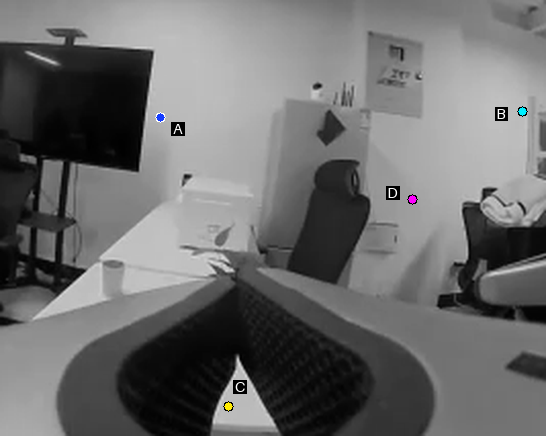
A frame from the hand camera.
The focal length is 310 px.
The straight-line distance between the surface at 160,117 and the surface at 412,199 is 193 cm.
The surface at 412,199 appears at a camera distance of 223 cm.
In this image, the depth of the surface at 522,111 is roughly 251 cm.
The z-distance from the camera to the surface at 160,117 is 201 cm.
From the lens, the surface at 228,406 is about 59 cm away.
